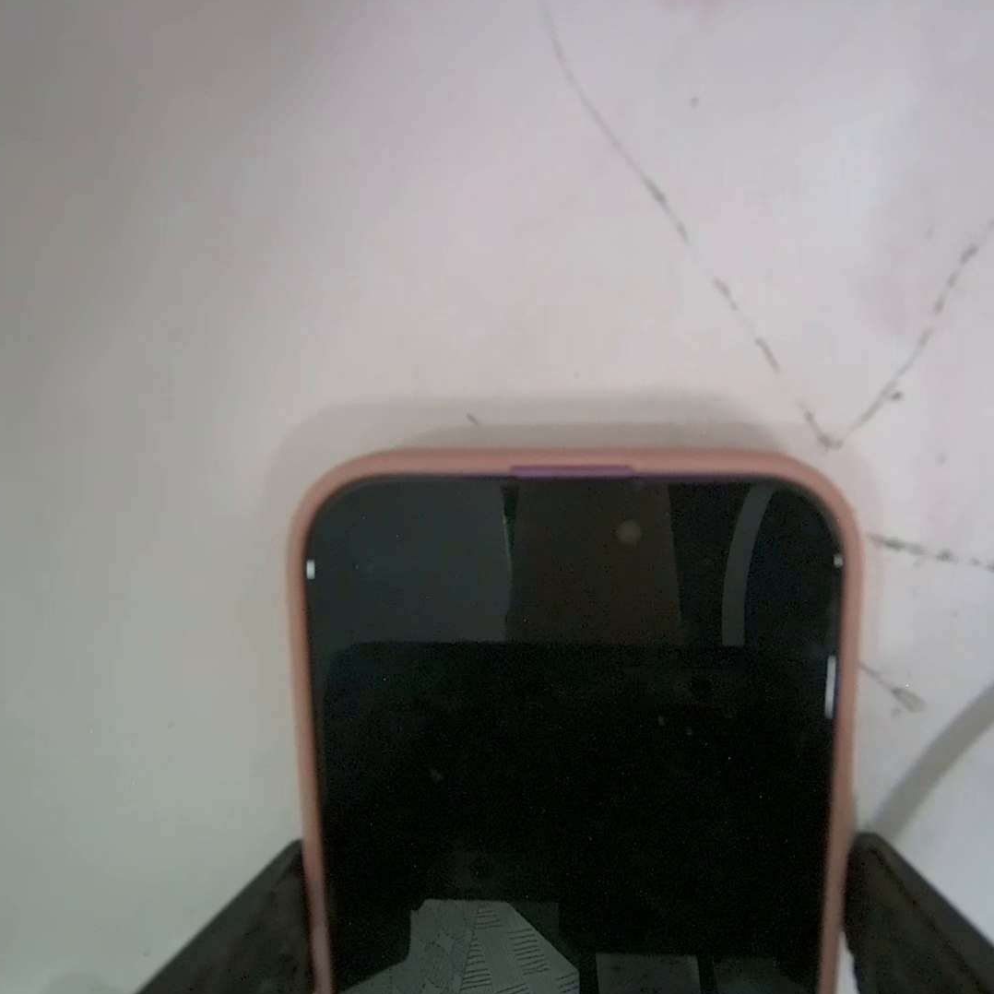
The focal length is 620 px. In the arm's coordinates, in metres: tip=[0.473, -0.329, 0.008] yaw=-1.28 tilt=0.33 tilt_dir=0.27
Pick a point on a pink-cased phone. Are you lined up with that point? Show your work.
Pink-cased phone: pixel (408, 462)
Going straight down, the gripper lands at: (585, 870)
Gap right in the image: about -0.022 m
Gap up in the image: about 0.059 m
Image right, in the arm's axes = (cos(yaw), sin(yaw)) = (cos(-1.28), sin(-1.28)) = (0.287, -0.958)
Image up, in the arm's axes = (-sin(yaw), cos(yaw)) = (0.958, 0.287)
Move = gap right * image right + gap up * image up = -0.022 * (0.287, -0.958) + 0.059 * (0.958, 0.287) = (0.050, 0.038) m
Target = tip + move = (0.473, -0.329) + (0.050, 0.038) = (0.523, -0.291) m
Length of the move = sqrt(0.050^2 + 0.038^2) = 0.063 m
Lined up (within 0.02 m)? 0.063 >= 0.02, so no
